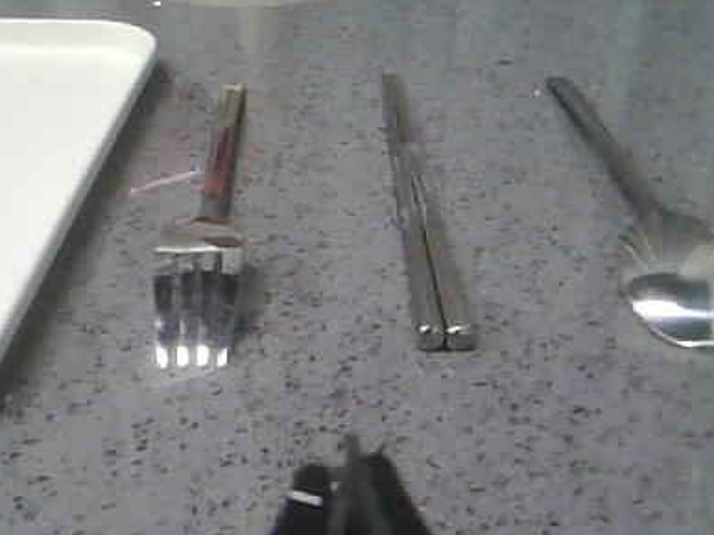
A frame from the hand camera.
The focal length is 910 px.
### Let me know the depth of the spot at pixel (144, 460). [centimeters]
19.7

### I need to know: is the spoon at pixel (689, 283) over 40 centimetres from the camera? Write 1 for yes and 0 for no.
0

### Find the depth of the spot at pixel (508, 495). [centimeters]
19.0

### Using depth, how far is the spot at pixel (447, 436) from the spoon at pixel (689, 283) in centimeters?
9.0

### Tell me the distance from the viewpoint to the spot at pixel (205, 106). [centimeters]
36.4

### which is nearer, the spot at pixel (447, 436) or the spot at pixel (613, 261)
spot at pixel (447, 436)

